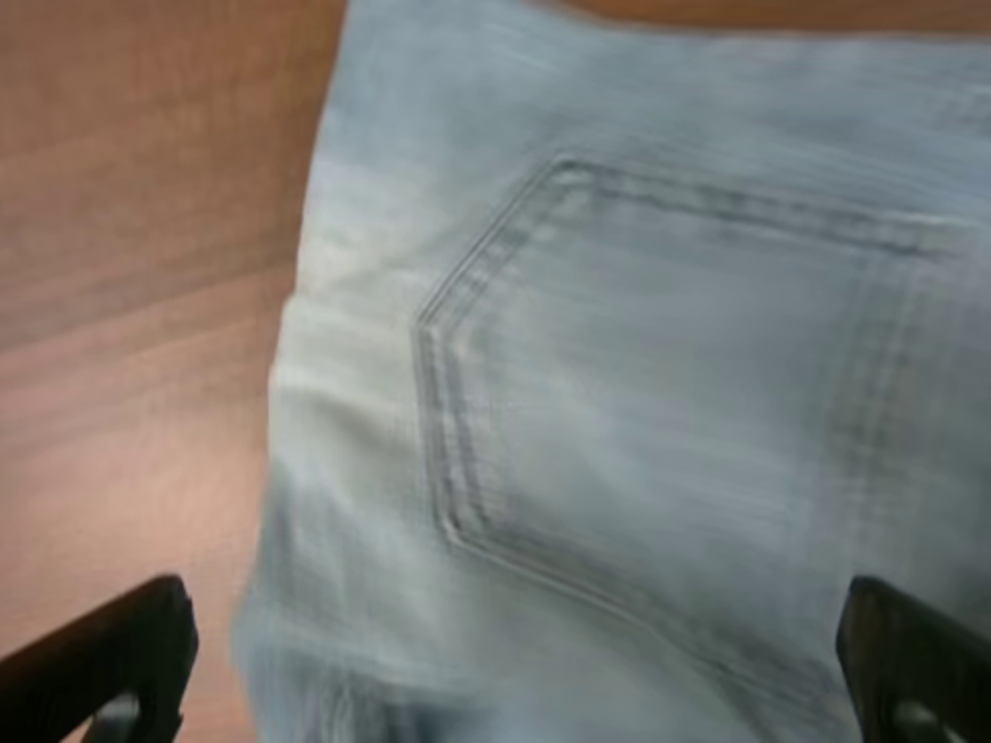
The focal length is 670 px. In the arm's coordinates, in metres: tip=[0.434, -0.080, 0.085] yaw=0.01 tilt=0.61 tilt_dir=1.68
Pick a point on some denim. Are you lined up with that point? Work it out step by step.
Denim: pixel (729, 347)
Spot straight below the gripper: (540, 541)
Error right in the picture ≈ 0.055 m
Error up in the picture ≈ 0.055 m
Picture right, in the arm's axes = (cos(yaw), sin(yaw)) = (cos(0.01), sin(0.01)) = (1.000, 0.010)
Picture up, in the arm's axes = (-sin(yaw), cos(yaw)) = (-0.010, 1.000)
Move = error right × picture right + error up × picture up = 0.055 × (1.000, 0.010) + 0.055 × (-0.010, 1.000) = (0.054, 0.056) m
Goal = tip + move = (0.434, -0.080) + (0.054, 0.056) = (0.488, -0.024) m
Length of the move = √(0.054² + 0.056²) = 0.078 m
Lined up (within 0.02 m)? 0.078 ≥ 0.02, so no
